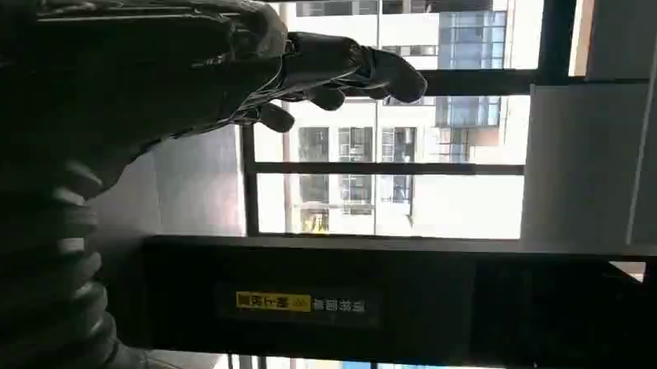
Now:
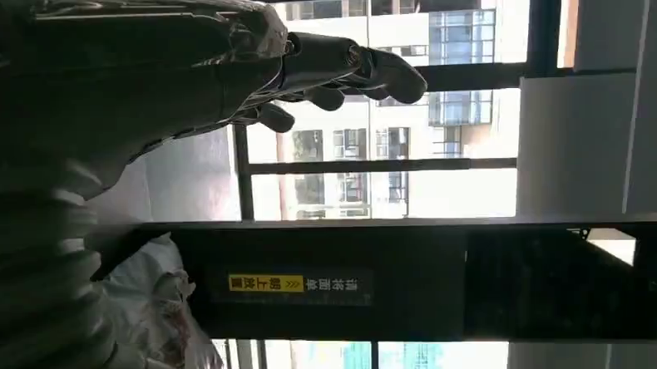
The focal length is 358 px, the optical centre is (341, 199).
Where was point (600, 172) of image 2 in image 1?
[607, 180]
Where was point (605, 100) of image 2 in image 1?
[616, 108]
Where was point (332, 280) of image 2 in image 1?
[339, 301]
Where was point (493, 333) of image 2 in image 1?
[498, 360]
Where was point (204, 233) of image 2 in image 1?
[212, 250]
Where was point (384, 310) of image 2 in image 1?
[390, 332]
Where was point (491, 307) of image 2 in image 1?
[498, 335]
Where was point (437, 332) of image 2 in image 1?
[442, 356]
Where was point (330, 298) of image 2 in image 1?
[337, 319]
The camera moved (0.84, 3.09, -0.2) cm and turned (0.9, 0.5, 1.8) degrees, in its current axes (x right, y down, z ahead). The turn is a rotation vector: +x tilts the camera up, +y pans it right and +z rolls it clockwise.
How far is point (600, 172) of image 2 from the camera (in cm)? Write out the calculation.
Match in image 1: (607, 180)
Lens distortion: small
With the camera's turn undone = (607, 180) rotated by (-0.9, -0.5, -1.8) degrees = (601, 178)
Shift in y = 178 - 172 = 6 px, too small to triangulate
Depth: about 200.4 cm
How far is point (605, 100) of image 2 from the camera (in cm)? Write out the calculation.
Match in image 1: (616, 108)
Lens distortion: small
With the camera's turn undone = (616, 108) rotated by (-0.9, -0.5, -1.8) degrees = (607, 106)
Shift in y = 106 - 100 = 6 px, too small to triangulate
Depth: about 194.0 cm
